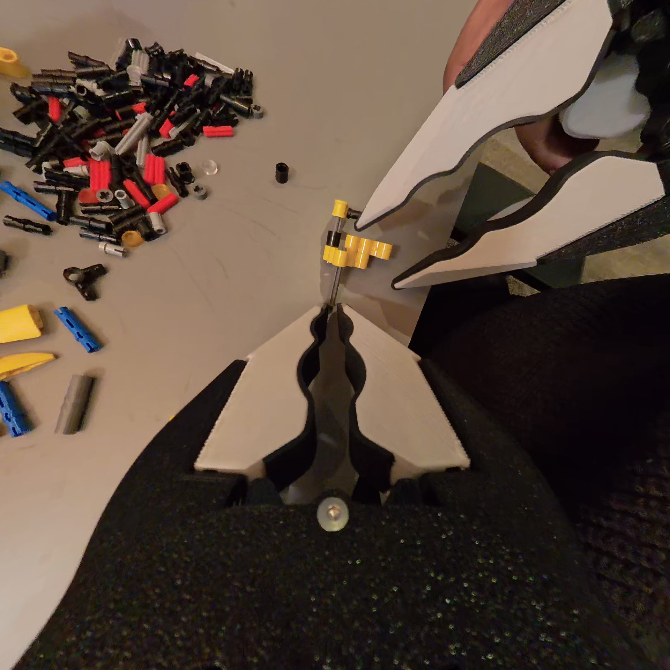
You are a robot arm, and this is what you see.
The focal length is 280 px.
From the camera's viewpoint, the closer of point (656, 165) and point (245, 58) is point (656, 165).
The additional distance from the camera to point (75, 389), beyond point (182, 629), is 8 centimeters.
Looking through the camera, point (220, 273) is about 15 centimeters away.
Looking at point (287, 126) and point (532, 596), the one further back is point (287, 126).
